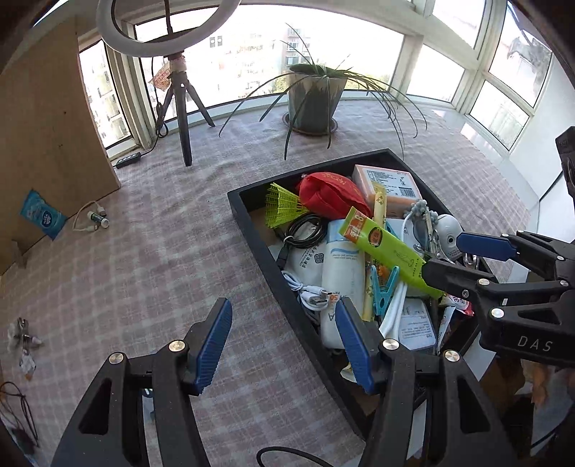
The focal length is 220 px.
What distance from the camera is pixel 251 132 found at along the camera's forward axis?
0.437 m

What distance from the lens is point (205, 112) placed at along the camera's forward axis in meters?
0.400

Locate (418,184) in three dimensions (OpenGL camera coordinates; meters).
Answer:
(0.243, 0.104, -0.341)

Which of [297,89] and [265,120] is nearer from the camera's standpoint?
[297,89]

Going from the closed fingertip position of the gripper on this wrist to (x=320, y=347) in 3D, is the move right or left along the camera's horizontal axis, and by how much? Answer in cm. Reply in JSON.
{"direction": "right", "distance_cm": 3.4}

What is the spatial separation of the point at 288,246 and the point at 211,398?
0.686 feet

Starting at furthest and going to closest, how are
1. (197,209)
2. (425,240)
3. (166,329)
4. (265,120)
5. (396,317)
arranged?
(265,120), (197,209), (425,240), (166,329), (396,317)

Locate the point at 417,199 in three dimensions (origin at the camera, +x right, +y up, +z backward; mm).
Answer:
(202, 65, -291)

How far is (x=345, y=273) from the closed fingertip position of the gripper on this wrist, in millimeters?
109

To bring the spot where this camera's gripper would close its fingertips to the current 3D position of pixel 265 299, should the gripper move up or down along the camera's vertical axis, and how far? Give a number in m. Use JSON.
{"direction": "down", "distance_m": 0.035}

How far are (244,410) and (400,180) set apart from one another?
40.0 cm

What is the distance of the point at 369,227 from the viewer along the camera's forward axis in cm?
23.1

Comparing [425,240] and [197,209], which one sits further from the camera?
[197,209]

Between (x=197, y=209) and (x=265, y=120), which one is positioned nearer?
(x=197, y=209)

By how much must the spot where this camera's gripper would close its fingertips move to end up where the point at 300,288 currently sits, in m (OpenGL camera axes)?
(0.017, -0.014, -0.099)

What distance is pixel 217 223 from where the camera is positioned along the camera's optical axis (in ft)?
1.024

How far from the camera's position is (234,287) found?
26.6cm

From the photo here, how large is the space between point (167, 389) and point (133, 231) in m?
0.328

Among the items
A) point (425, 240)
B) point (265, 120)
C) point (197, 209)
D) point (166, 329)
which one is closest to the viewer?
point (166, 329)

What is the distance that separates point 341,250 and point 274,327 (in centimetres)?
11.8

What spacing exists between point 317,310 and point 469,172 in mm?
643

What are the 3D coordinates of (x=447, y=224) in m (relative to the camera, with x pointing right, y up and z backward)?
(0.245, 0.026, -0.267)

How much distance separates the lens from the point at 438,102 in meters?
0.784

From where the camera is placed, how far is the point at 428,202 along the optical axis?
1.091 feet

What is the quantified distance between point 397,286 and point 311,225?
13.0cm

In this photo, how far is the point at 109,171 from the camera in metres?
0.308

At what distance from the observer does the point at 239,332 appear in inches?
9.39
